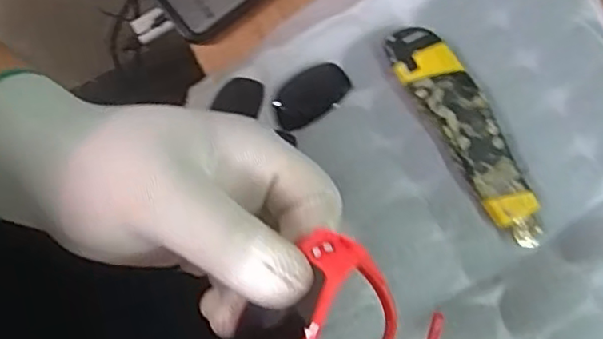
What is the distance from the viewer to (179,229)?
0.658ft

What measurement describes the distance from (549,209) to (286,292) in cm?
26.4

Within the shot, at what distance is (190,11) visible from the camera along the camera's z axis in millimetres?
538

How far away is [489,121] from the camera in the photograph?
0.392 metres

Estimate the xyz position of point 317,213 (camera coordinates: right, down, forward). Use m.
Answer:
(0.006, 0.017, 0.228)

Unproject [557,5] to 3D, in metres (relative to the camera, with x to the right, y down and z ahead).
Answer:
(0.175, -0.112, 0.415)

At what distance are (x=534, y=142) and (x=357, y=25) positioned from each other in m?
0.143

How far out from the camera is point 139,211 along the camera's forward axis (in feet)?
0.663

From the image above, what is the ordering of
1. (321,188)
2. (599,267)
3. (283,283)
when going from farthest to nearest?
(599,267)
(321,188)
(283,283)

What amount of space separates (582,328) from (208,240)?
28.0cm

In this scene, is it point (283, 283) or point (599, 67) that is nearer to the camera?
point (283, 283)

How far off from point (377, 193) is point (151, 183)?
0.706ft

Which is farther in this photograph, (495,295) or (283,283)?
(495,295)

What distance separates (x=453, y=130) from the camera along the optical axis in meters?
0.389

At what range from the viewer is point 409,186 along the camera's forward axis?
398mm

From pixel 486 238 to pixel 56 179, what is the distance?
0.911 ft

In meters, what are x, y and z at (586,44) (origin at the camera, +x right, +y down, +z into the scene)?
(0.192, -0.084, 0.410)

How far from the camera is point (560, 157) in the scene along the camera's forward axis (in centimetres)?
40.4

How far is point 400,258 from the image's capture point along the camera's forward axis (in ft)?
1.283

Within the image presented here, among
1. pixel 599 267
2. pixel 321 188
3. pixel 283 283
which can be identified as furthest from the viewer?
pixel 599 267

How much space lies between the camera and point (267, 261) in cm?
20.0

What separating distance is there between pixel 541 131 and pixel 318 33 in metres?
0.164

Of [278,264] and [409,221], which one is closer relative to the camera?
[278,264]
